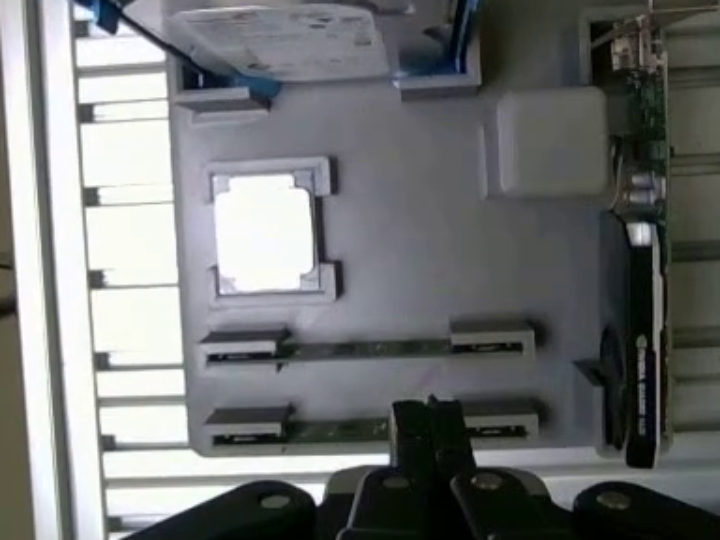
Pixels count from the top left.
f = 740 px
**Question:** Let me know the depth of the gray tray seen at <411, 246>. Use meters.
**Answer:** 0.33 metres

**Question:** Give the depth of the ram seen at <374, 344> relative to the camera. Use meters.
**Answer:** 0.34 metres

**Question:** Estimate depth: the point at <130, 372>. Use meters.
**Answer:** 0.36 metres

